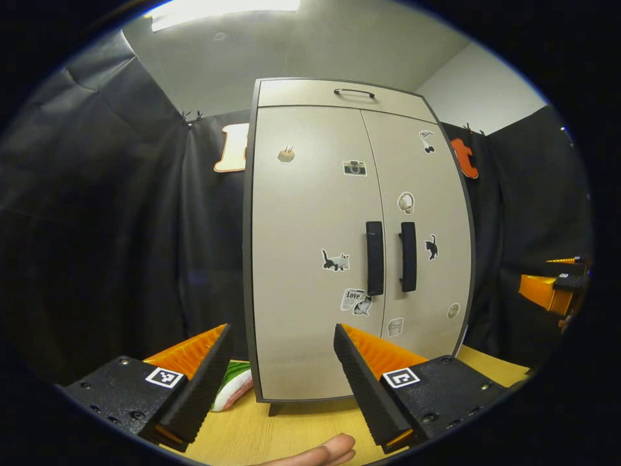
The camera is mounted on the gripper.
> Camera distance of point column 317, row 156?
39.1 cm
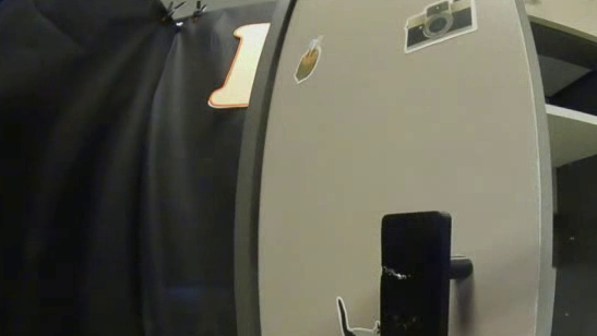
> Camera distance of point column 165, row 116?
79.2 cm
